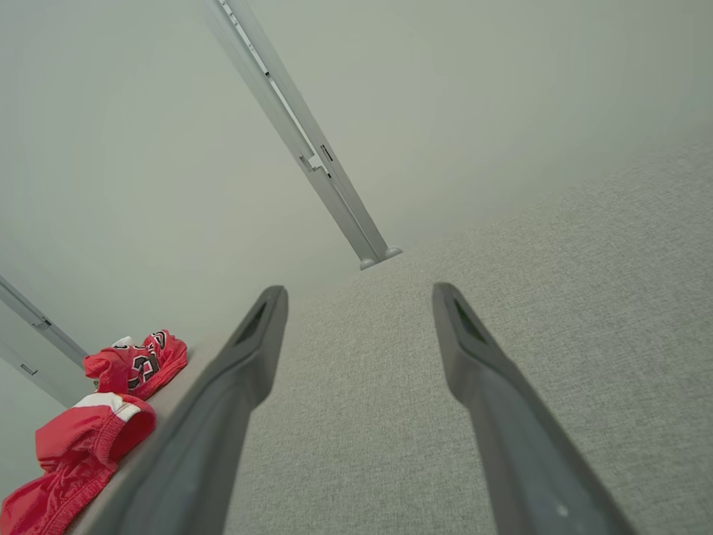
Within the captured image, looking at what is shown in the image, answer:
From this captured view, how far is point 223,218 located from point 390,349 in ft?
2.042

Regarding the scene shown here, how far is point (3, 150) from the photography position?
2.587ft

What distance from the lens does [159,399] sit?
0.499m

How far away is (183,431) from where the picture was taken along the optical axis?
6.4 centimetres

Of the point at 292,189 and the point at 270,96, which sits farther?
the point at 292,189

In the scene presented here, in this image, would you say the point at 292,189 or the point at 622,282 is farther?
the point at 292,189

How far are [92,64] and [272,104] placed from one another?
1.188 feet

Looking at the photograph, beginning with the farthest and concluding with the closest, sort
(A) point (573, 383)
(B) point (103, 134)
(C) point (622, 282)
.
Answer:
(B) point (103, 134) > (C) point (622, 282) > (A) point (573, 383)

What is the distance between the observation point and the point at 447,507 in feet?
0.667

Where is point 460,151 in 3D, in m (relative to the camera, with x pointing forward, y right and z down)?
(0.686, 0.193, -0.217)

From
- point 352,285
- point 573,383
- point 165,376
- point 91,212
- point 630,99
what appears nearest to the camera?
point 573,383

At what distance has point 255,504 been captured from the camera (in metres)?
0.269

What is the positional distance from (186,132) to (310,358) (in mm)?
586

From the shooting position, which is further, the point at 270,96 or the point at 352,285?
the point at 270,96

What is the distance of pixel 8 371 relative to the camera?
0.803 m

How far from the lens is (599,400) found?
20.5cm

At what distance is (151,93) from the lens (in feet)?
2.270

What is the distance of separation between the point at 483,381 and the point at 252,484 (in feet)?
0.906

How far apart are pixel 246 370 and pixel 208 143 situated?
76.1 centimetres

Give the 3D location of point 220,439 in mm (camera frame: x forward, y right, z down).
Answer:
(67, -25, 32)

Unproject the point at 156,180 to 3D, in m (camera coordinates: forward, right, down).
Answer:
(0.789, -0.441, -0.191)

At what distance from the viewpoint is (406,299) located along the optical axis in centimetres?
37.6

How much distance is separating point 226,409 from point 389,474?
19.9 cm
